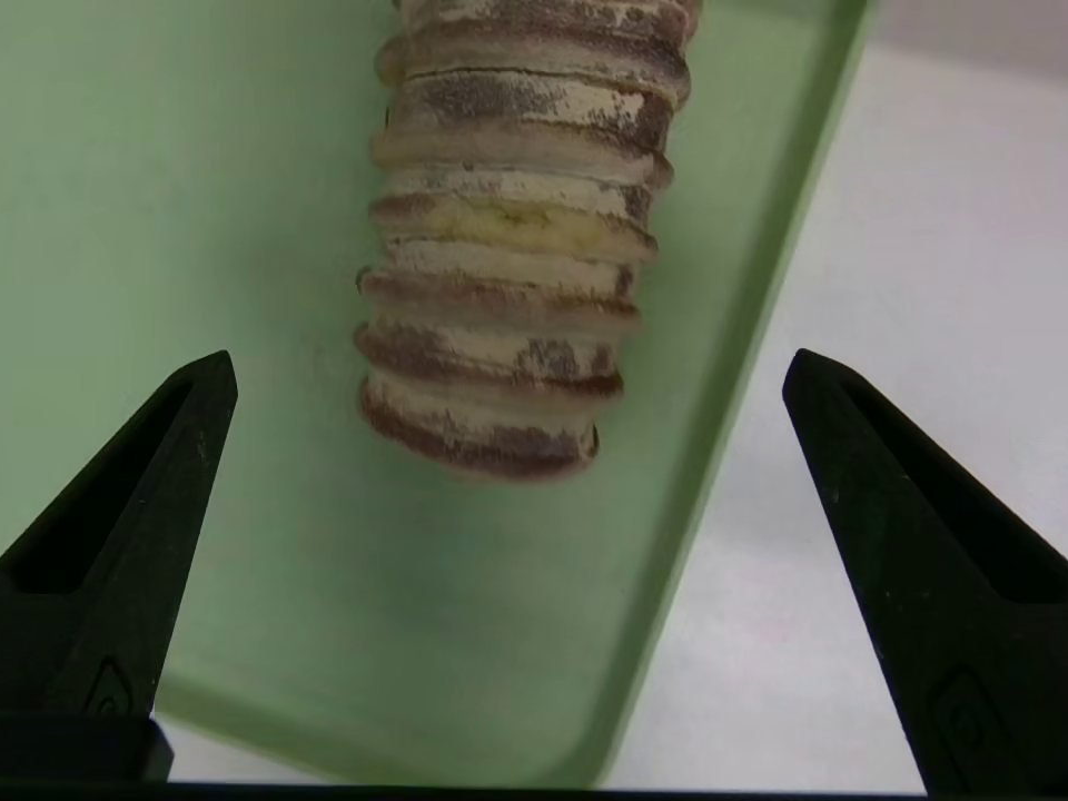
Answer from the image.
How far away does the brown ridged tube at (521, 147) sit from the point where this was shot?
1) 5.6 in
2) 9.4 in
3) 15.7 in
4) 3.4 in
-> 1) 5.6 in
